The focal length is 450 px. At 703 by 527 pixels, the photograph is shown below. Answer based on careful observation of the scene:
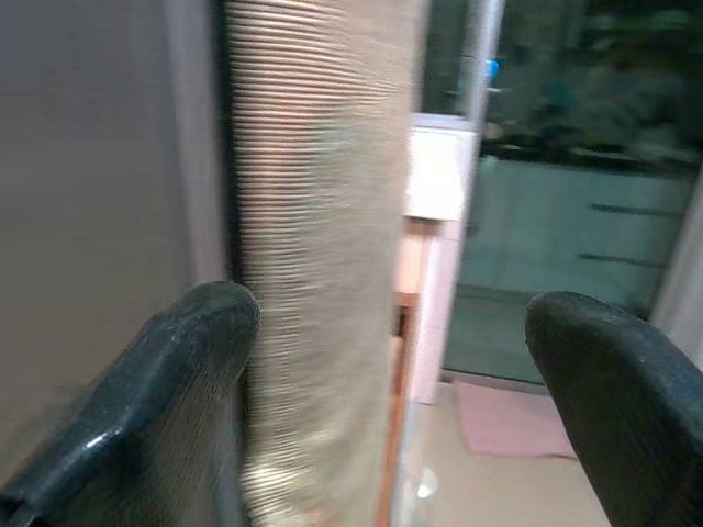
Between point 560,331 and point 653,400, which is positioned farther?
point 560,331

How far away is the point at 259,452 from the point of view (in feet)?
0.547

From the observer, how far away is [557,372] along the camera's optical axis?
0.288 feet

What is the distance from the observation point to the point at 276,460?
16.8cm

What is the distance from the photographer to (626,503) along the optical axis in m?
0.068

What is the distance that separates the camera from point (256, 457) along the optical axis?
0.533 feet

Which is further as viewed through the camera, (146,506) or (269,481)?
(269,481)

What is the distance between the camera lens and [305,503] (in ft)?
0.614

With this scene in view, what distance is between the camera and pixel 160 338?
6.9cm

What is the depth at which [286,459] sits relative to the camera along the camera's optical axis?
0.561 feet

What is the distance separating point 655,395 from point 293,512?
0.526 ft

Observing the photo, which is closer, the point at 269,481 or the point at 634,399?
the point at 634,399

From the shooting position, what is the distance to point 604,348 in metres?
0.073

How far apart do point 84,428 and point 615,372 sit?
0.076 meters

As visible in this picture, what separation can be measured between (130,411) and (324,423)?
136 millimetres

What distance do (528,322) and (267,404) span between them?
0.094 metres

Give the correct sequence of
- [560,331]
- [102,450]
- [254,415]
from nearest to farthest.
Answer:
[102,450], [560,331], [254,415]

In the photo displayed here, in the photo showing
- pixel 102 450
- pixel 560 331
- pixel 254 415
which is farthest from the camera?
pixel 254 415

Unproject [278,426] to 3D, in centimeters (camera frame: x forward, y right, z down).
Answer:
(16.1, -2.8, 5.7)

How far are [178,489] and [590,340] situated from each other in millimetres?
71

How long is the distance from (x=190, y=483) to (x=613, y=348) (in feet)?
0.233

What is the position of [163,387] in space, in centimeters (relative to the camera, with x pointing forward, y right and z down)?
(6.2, -2.6, 1.6)

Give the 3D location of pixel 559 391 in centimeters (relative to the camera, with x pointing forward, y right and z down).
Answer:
(8.7, 4.0, 2.4)
